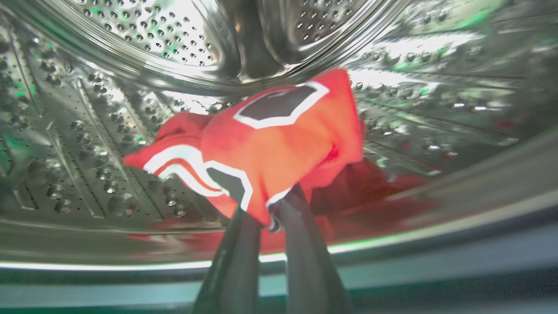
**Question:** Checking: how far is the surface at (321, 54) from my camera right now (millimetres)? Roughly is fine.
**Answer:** 347mm

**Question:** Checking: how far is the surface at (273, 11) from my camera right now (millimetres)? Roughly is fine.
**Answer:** 293mm

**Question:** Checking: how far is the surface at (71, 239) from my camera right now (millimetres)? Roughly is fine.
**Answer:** 137mm

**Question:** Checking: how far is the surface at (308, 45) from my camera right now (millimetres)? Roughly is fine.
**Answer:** 339mm

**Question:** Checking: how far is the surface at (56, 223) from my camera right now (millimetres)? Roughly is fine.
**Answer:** 140mm

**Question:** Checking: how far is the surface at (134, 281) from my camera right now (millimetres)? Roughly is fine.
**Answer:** 132mm

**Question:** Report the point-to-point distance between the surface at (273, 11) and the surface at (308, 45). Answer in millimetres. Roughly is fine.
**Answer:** 76mm

